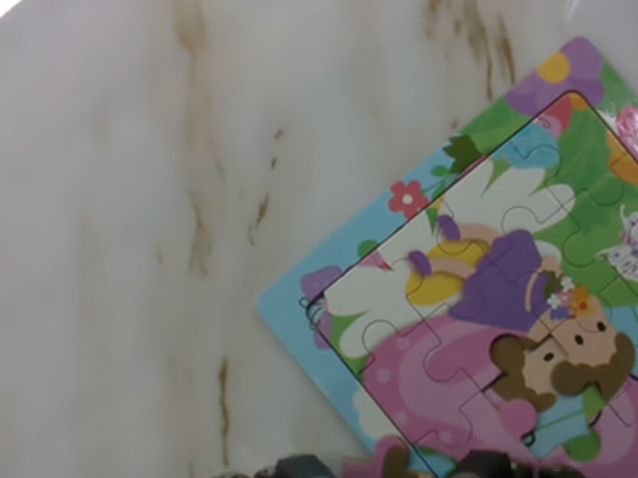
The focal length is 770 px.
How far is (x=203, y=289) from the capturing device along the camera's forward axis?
0.904 ft

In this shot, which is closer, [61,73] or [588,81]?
[588,81]

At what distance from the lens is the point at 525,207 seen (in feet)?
0.86

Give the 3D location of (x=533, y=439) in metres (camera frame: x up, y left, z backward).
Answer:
(-0.068, -0.073, -0.257)

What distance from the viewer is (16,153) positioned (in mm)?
285

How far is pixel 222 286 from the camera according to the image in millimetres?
275

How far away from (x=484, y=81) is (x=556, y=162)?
0.04 meters

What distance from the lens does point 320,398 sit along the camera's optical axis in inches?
10.62

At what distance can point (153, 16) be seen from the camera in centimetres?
28.3

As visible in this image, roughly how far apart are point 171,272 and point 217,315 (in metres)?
0.02

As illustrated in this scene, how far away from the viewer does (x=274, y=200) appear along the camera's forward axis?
0.28 metres

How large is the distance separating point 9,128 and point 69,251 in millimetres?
48

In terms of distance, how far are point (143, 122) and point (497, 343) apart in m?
0.14

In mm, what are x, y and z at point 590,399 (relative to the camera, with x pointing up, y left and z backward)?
(-55, -92, -256)

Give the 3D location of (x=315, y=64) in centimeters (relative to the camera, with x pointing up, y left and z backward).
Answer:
(6.1, 0.1, -27.6)

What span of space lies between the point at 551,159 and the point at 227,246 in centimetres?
11.6

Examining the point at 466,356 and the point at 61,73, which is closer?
the point at 466,356

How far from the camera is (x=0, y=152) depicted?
28.5cm

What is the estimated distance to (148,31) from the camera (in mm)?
283

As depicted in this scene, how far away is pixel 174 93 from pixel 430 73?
3.55 inches

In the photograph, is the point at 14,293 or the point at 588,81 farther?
the point at 14,293
